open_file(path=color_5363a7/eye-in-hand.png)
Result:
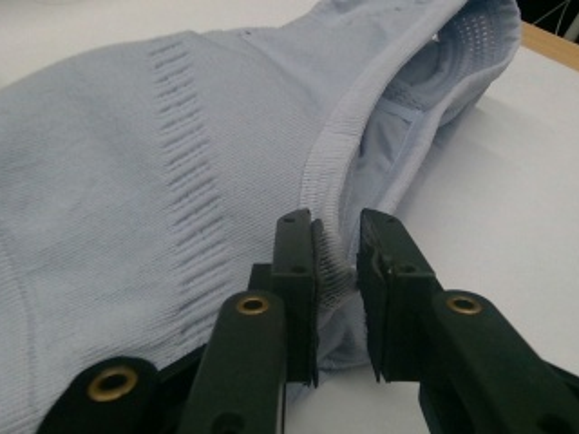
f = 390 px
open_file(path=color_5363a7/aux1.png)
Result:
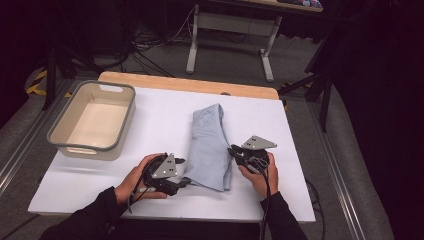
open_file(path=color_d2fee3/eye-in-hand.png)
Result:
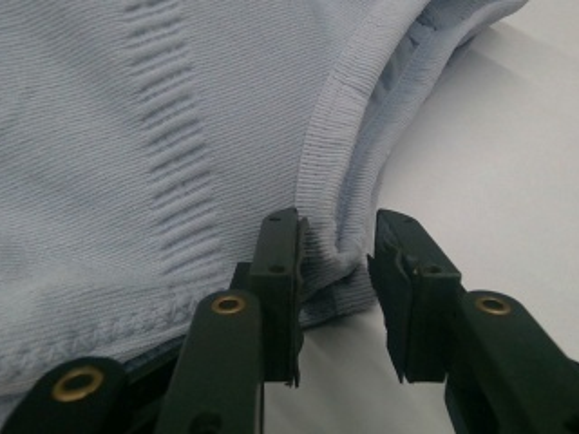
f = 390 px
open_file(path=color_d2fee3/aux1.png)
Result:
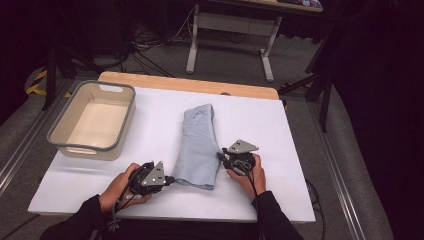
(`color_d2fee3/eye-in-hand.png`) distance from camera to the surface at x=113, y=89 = 9.9 cm
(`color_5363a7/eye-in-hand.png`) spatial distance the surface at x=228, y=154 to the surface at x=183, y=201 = 2.2 cm
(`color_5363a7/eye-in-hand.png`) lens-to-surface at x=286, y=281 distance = 7.3 cm
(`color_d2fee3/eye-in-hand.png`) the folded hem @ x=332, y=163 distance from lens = 10.1 cm
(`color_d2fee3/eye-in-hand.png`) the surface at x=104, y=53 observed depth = 9.9 cm
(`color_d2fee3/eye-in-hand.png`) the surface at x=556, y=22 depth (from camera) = 23.7 cm
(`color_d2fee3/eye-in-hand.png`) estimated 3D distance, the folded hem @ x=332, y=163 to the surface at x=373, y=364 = 5.6 cm
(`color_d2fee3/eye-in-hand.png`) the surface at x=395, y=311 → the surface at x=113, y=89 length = 8.5 cm
